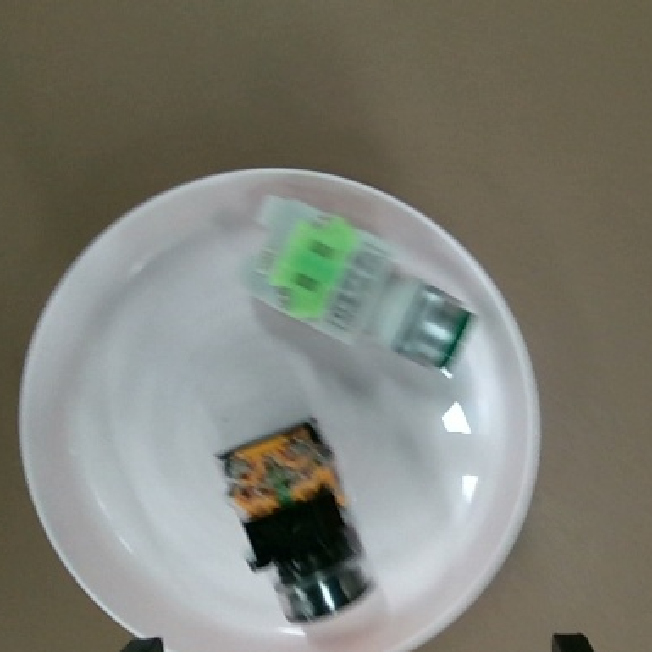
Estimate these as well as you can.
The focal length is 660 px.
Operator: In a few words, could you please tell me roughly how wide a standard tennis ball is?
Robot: About 6.7 centimetres
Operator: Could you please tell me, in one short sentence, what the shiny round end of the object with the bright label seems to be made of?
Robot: It seems to be made of metal.
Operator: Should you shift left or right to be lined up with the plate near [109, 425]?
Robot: Left for the plate near [109, 425].
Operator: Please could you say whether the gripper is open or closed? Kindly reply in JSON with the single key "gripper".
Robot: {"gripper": "open"}
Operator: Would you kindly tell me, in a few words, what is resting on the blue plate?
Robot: The plate is white, not blue; two small devices rest on it.
